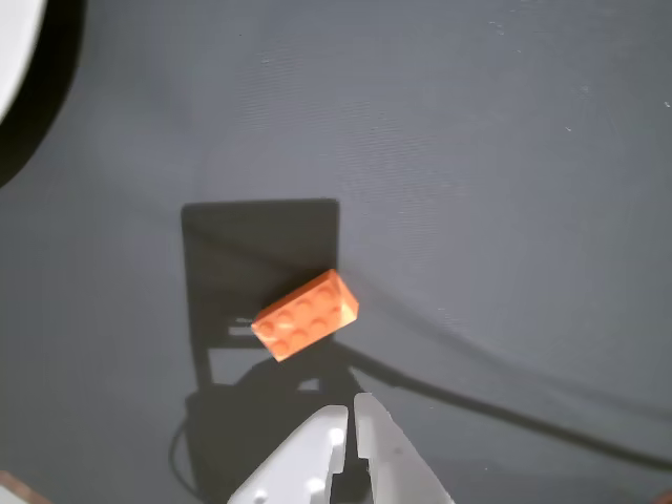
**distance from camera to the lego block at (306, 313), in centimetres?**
10.8 centimetres

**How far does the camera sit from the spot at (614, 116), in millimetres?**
88 millimetres

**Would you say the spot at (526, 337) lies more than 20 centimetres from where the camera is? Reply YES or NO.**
NO

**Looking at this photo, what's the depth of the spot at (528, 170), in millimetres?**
95 millimetres

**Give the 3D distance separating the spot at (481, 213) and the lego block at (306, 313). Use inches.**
2.2 inches

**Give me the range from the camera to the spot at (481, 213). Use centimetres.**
10.1 centimetres

